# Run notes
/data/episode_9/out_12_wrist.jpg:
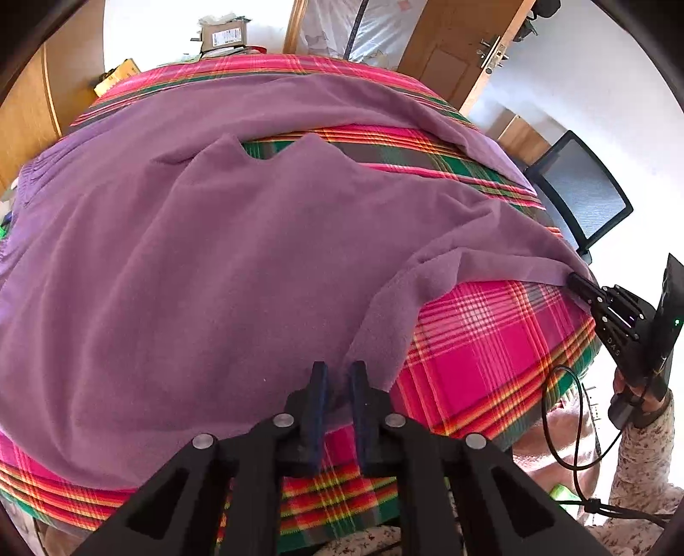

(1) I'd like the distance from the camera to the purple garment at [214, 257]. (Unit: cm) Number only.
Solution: 13.5
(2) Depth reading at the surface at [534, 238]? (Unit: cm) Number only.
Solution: 21.0
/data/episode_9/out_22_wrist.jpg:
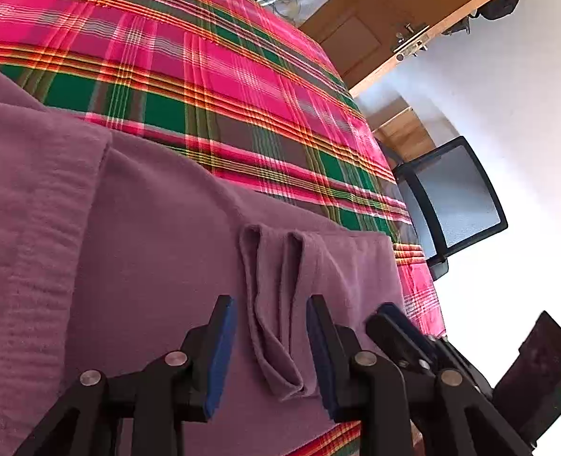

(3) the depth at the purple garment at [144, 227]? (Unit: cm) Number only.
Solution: 13.7
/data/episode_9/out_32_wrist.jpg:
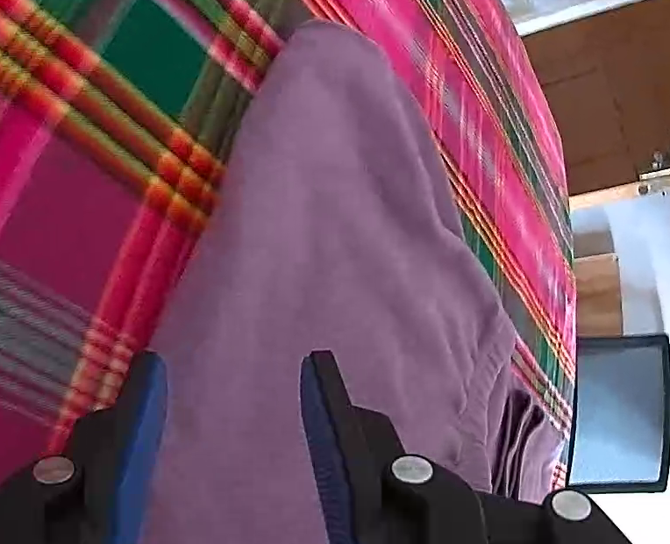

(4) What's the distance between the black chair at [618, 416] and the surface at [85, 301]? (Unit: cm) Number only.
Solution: 149.8
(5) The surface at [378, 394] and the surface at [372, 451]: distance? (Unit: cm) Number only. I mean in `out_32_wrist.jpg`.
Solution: 12.6
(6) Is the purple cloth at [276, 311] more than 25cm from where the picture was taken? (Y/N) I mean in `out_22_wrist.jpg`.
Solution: N
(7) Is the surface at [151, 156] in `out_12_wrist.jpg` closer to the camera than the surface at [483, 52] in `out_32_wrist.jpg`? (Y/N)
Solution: Y
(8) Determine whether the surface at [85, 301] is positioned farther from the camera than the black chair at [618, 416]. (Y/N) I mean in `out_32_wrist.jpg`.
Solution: N
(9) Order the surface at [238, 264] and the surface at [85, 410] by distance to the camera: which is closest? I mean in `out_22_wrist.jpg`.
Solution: surface at [85, 410]
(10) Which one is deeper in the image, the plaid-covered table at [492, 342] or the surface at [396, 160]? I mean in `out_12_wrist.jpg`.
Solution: surface at [396, 160]
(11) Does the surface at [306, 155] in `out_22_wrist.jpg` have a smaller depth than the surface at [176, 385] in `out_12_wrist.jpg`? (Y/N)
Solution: N
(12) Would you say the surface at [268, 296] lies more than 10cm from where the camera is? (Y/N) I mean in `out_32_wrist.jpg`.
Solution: Y
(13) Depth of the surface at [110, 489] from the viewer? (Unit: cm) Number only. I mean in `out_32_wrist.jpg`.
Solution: 7.3
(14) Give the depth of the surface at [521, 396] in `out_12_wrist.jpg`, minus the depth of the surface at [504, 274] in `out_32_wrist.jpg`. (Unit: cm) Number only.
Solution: -28.4
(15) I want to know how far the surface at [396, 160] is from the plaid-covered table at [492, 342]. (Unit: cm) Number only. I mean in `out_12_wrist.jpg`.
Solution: 18.8
